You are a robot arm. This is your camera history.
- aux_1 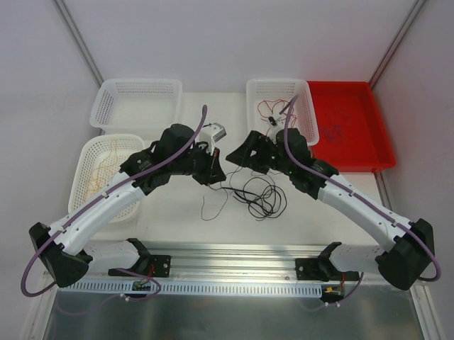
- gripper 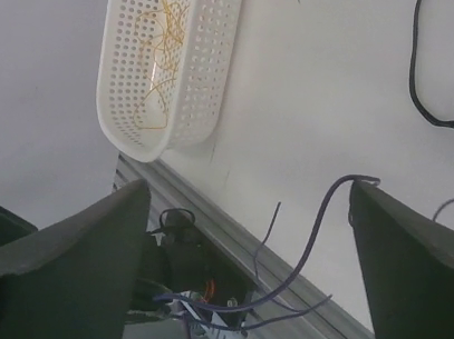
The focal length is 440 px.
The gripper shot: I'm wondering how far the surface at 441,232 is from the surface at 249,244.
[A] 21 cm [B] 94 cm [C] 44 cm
C
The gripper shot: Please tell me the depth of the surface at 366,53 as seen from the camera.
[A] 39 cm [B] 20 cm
A
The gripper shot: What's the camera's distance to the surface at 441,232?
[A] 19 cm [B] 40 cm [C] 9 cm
C
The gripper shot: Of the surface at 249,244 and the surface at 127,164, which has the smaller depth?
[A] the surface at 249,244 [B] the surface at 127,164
A
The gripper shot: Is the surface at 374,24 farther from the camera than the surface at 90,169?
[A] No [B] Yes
A
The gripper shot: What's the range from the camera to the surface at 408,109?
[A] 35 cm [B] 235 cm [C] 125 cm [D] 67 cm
A
